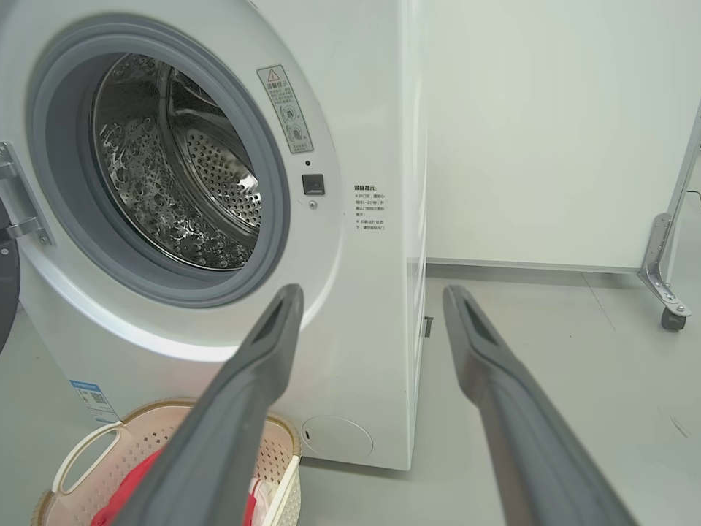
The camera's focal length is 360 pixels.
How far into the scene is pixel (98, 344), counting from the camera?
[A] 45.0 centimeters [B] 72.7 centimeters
[A]
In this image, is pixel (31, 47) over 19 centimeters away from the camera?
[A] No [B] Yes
[B]
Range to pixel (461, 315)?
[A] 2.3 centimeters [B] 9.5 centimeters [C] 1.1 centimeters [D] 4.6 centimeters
[B]
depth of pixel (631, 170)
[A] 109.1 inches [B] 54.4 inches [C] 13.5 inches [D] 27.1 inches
[D]
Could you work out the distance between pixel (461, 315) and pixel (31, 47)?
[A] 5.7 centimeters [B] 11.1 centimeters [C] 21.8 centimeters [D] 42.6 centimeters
[D]
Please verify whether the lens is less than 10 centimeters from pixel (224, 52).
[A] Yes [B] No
[B]
